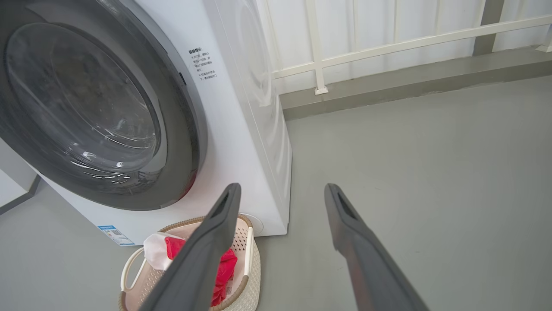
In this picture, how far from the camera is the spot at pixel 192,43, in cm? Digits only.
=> 32.8
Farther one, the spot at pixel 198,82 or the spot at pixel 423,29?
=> spot at pixel 423,29
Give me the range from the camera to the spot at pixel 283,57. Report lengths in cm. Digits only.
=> 128.3
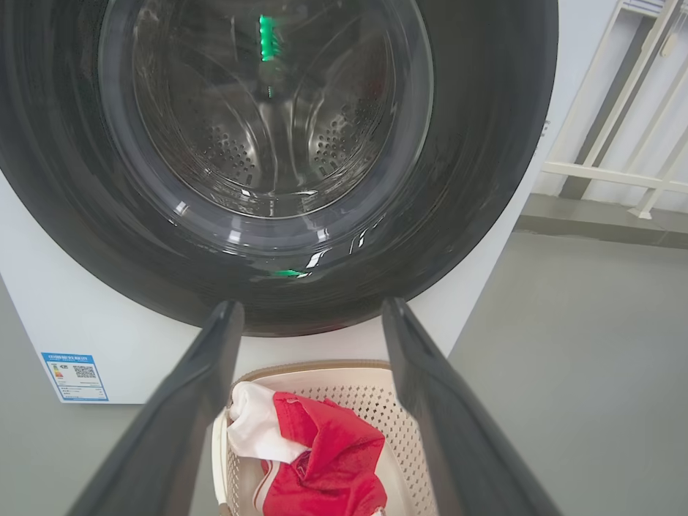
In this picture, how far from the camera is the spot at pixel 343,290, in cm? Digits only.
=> 42.1
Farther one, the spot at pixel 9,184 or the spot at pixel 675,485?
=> spot at pixel 675,485
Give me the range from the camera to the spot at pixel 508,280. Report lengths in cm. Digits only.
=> 115.3
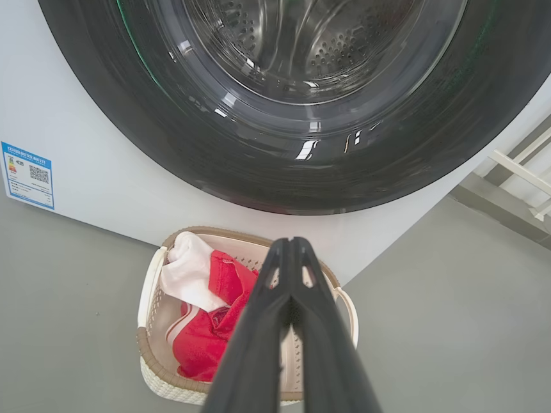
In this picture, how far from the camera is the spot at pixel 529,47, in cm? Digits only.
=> 27.8
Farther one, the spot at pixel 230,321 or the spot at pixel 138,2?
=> spot at pixel 230,321
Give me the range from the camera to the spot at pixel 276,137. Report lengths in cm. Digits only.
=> 40.6
